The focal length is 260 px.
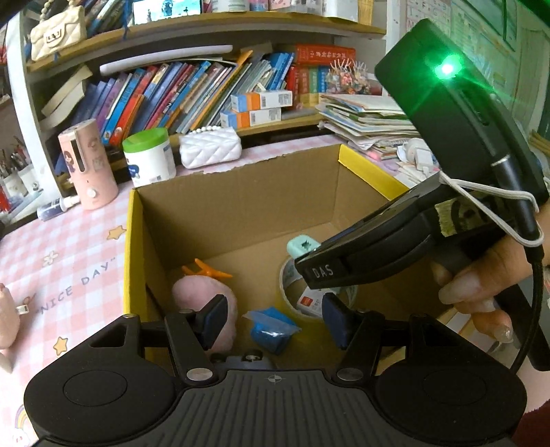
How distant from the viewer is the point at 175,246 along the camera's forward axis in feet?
0.911

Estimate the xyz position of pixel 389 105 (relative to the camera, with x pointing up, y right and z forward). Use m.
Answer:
(0.296, 0.255, 0.484)

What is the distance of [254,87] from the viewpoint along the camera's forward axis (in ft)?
1.924

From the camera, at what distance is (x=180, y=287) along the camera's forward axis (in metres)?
0.204

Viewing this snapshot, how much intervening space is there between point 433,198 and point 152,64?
0.627 metres

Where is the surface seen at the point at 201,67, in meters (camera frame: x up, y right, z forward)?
(0.399, -0.175, 0.490)

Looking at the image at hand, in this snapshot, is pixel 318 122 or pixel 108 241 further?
pixel 318 122

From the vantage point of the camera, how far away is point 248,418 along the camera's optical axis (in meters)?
0.045

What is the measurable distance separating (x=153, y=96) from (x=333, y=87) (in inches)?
19.18

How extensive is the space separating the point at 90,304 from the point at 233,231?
211 millimetres

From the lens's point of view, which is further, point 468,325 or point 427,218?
point 468,325

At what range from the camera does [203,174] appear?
0.245 metres

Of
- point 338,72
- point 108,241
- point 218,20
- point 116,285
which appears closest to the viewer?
point 116,285

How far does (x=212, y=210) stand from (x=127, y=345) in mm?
215

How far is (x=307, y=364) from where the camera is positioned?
213mm

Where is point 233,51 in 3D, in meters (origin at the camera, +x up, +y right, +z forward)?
(0.483, -0.112, 0.536)

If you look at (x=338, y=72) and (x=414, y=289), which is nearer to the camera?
(x=414, y=289)

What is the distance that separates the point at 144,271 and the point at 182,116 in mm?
515

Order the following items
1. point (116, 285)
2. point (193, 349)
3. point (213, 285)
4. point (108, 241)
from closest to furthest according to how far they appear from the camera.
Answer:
point (193, 349) < point (213, 285) < point (116, 285) < point (108, 241)

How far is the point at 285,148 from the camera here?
580 millimetres

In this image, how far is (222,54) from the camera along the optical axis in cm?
51.5

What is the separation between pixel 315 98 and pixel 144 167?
575 mm

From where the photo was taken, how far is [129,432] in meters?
0.035
